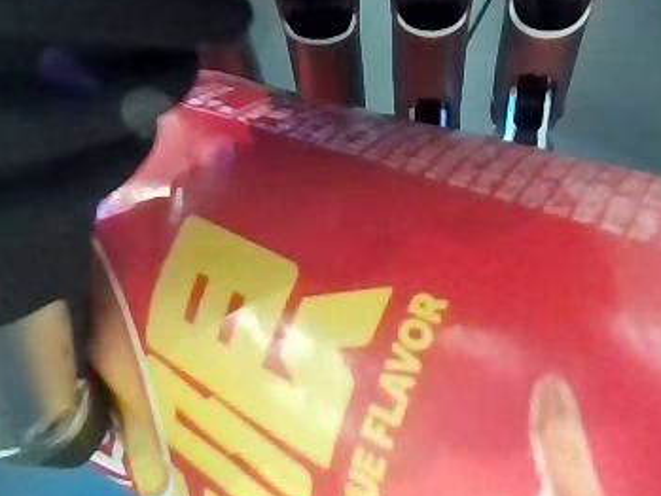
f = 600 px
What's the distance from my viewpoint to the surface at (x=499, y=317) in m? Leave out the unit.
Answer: 0.077
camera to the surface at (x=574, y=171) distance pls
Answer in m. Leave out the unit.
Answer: 0.092
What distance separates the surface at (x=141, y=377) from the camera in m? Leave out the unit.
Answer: 0.097
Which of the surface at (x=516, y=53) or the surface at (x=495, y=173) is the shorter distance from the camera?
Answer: surface at (x=495, y=173)
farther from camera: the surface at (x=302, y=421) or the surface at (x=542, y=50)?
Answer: surface at (x=542, y=50)
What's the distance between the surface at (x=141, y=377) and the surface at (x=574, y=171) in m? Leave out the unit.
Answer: 0.076
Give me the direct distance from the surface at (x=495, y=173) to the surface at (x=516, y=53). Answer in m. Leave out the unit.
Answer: 0.039
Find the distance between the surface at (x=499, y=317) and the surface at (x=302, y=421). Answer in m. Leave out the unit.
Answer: 0.030
